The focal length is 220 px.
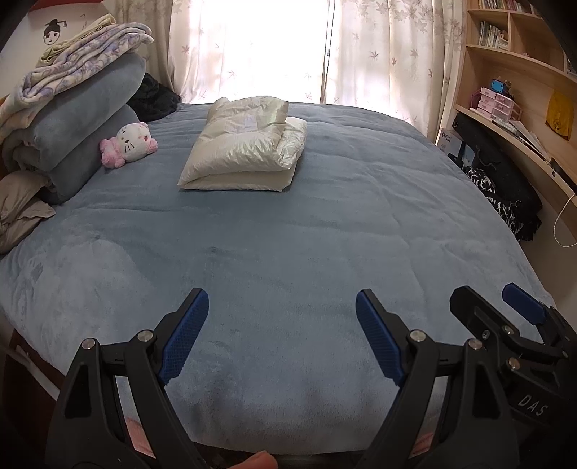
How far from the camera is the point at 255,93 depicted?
1.591 meters

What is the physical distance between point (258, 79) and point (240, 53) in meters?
0.287

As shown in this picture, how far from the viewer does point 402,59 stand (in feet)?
4.067

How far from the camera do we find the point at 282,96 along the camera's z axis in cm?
159.5

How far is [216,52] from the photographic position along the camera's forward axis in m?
1.340

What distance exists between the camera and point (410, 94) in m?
1.411

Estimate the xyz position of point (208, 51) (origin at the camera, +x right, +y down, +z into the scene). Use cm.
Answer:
(-62.8, -150.3, 132.2)

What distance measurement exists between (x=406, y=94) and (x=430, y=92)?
0.223 meters

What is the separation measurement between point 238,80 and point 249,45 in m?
0.333

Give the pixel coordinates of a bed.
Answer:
[288, 253]

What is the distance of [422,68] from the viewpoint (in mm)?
1209

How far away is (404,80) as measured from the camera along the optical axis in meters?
1.359

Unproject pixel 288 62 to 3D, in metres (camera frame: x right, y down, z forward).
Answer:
(0.037, -1.355, 1.417)

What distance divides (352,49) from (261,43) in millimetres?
727

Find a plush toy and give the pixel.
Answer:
(128,144)

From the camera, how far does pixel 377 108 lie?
156.9 cm
